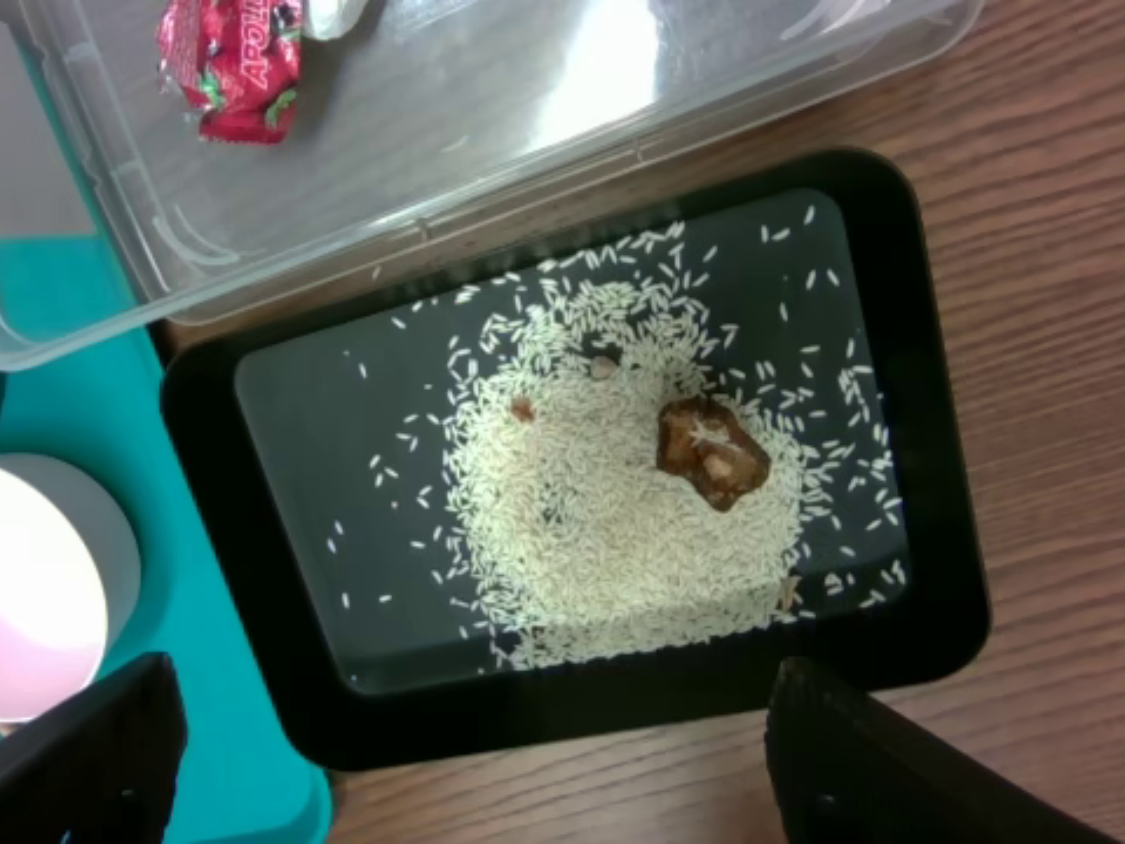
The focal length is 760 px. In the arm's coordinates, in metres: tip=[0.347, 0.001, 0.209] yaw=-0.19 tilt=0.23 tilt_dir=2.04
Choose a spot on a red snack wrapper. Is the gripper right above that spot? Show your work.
Red snack wrapper: at (226, 38)
Where the gripper would land: (553, 377)
Offset right in the picture ~ -0.104 m
Offset up in the picture ~ 0.115 m
Picture right, in the arm's axes = (cos(yaw), sin(yaw)) = (cos(-0.19), sin(-0.19)) = (0.982, -0.189)
Picture up, in the arm's axes = (-sin(yaw), cos(yaw)) = (0.189, 0.982)
Move = offset right * picture right + offset up * picture up = -0.104 * (0.982, -0.189) + 0.115 * (0.189, 0.982) = (-0.080, 0.133) m
Target = tip + move = (0.347, 0.001) + (-0.080, 0.133) = (0.267, 0.134) m
Distance to move = sqrt((-0.080)**2 + 0.133**2) = 0.155 m
Lined up (within 0.02 m)? 0.155 >= 0.02, so no
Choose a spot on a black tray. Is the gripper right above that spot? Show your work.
Black tray: at (387, 702)
Where the gripper would land: (553, 377)
Offset right in the picture ~ -0.071 m
Offset up in the picture ~ -0.152 m
Picture right, in the arm's axes = (cos(yaw), sin(yaw)) = (cos(-0.19), sin(-0.19)) = (0.982, -0.189)
Picture up, in the arm's axes = (-sin(yaw), cos(yaw)) = (0.189, 0.982)
Move = offset right * picture right + offset up * picture up = -0.071 * (0.982, -0.189) + (-0.152) * (0.189, 0.982) = (-0.098, -0.136) m
Target = tip + move = (0.347, 0.001) + (-0.098, -0.136) = (0.249, -0.135) m
Distance to move = sqrt((-0.098)**2 + (-0.136)**2) = 0.168 m
Lined up (within 0.02 m)? 0.168 >= 0.02, so no
